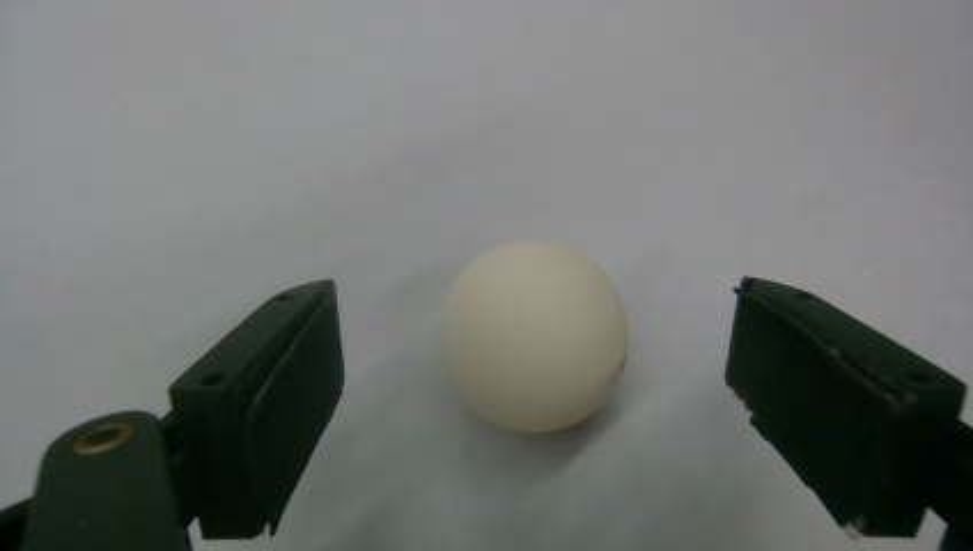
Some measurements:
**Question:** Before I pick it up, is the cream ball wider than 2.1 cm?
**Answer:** yes

